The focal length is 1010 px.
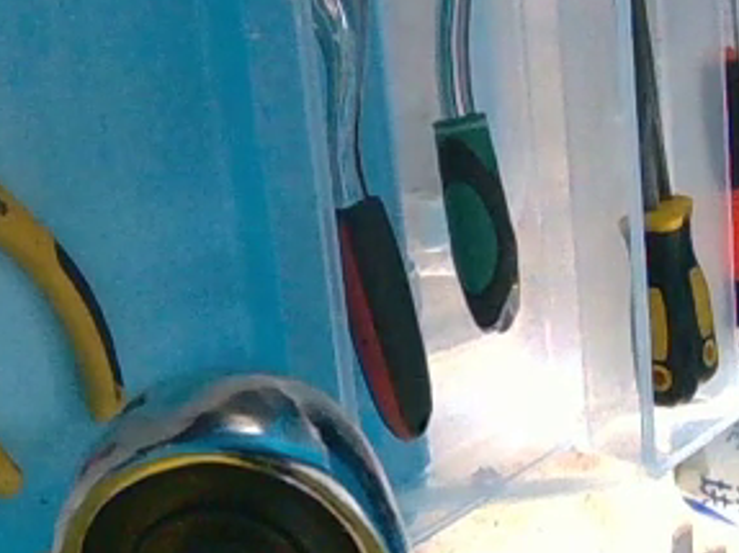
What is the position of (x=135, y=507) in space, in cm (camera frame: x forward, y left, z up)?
(8.0, 1.9, -1.9)

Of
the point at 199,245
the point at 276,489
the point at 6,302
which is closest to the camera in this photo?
the point at 276,489

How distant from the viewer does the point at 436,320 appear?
0.30 meters

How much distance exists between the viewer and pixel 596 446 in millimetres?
314

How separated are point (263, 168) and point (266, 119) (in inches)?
0.52

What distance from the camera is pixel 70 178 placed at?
0.29 metres

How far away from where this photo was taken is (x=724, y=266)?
34.7cm

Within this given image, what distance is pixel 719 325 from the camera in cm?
34.0

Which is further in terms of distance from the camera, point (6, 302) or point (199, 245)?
point (199, 245)

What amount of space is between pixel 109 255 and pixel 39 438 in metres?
0.06

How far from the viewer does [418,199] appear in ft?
0.95

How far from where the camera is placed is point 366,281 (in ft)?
0.86

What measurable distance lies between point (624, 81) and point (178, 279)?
0.490 feet

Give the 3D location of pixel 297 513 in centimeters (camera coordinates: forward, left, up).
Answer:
(8.0, 0.6, -1.9)

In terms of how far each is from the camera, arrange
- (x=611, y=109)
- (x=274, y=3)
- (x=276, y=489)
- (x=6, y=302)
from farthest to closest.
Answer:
1. (x=611, y=109)
2. (x=6, y=302)
3. (x=274, y=3)
4. (x=276, y=489)

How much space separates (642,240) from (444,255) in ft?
0.19

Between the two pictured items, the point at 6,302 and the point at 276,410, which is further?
the point at 6,302

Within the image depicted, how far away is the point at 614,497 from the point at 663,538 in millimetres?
65

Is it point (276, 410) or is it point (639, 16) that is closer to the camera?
point (276, 410)

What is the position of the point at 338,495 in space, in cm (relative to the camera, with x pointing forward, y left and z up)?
(8.1, 0.3, -1.7)

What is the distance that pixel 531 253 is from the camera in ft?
1.03

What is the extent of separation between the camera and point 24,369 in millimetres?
283

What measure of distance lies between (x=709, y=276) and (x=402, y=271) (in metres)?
0.12
